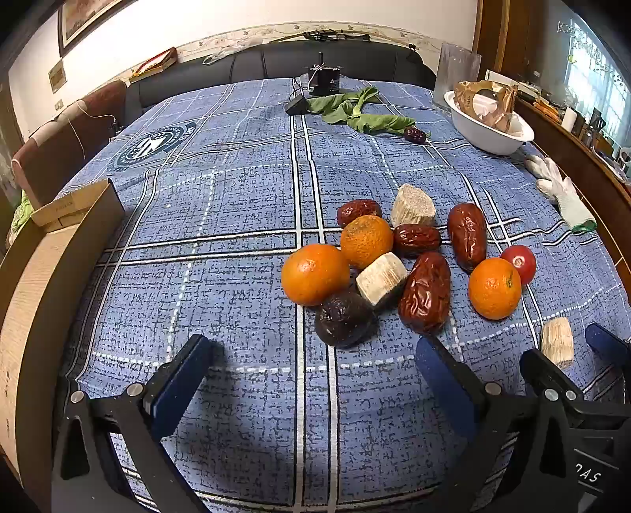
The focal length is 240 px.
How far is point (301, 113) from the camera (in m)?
0.287
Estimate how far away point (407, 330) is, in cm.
11.5
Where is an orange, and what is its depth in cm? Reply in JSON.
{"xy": [493, 282], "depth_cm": 10.2}
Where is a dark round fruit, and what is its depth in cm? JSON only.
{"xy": [345, 317], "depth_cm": 10.0}
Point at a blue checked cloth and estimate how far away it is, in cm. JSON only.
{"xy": [224, 184], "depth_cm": 18.1}
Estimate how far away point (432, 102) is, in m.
0.358
